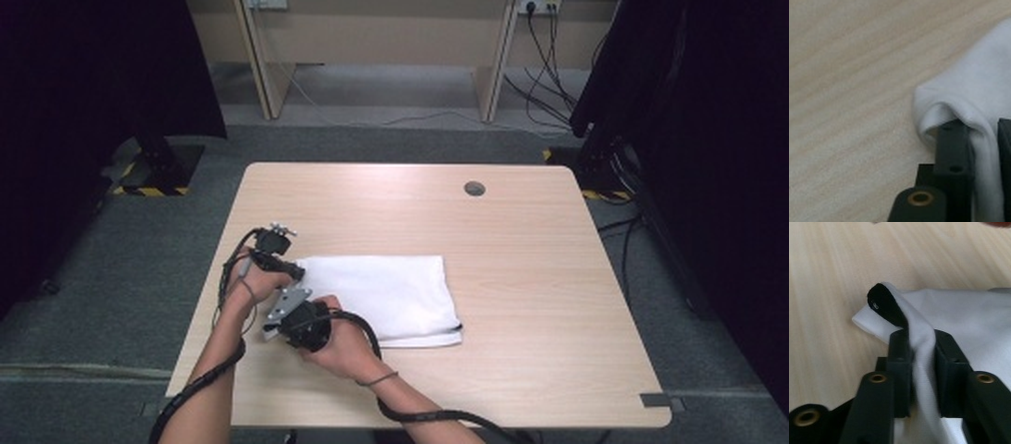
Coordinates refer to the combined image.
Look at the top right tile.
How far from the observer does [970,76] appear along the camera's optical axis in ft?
0.329

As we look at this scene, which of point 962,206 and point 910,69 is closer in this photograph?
point 962,206

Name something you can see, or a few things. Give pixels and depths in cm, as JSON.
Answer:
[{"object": "white cloth", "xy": [978, 142], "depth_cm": 9.1}]

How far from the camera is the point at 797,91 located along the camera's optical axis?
0.414 ft

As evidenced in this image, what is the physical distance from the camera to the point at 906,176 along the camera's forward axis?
11.3 centimetres

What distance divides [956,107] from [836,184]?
51 mm

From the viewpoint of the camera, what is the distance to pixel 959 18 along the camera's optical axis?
0.418 feet

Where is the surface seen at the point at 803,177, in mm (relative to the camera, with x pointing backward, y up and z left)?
(-117, -23, 32)

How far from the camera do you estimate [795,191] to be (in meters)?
0.116

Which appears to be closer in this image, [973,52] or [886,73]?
[973,52]

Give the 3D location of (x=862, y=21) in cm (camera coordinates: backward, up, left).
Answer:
(-13.1, 3.5, 1.4)

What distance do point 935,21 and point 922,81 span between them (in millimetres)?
26

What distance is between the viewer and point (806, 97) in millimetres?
125

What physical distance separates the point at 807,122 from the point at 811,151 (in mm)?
10

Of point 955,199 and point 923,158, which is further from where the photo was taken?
point 923,158

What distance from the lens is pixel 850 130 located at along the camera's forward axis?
12.0 cm

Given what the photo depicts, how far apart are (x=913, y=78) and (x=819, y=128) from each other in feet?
0.125

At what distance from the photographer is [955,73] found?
0.102 m
